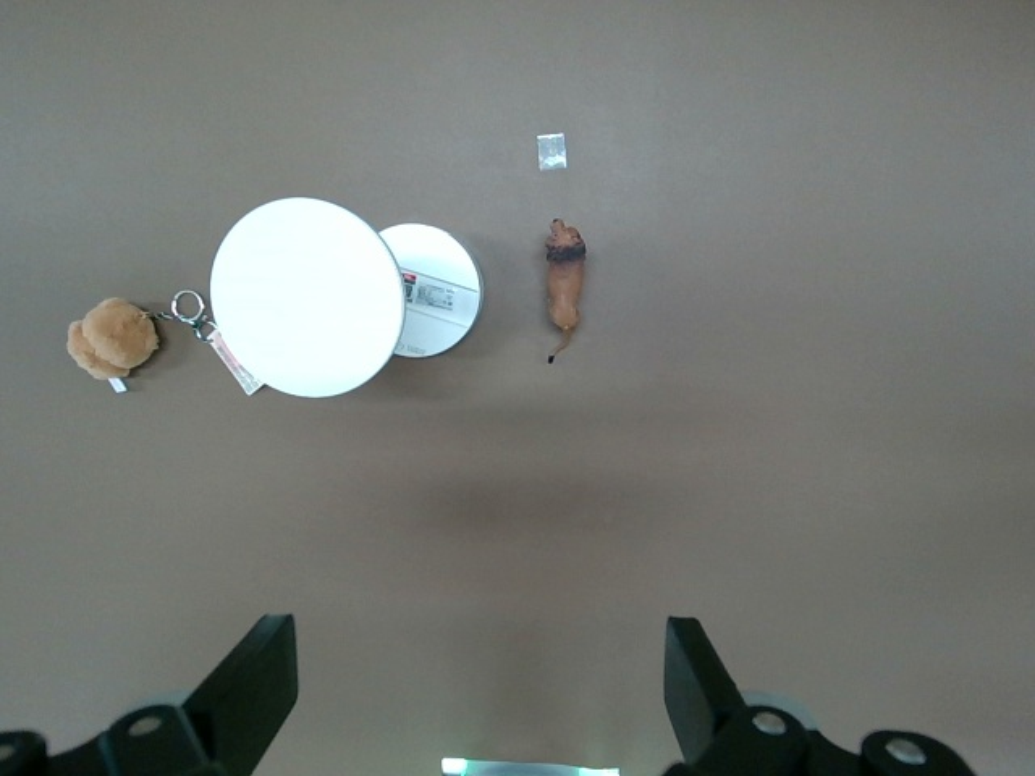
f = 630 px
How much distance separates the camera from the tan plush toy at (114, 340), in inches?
22.1 in

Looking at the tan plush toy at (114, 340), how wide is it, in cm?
7.7 cm

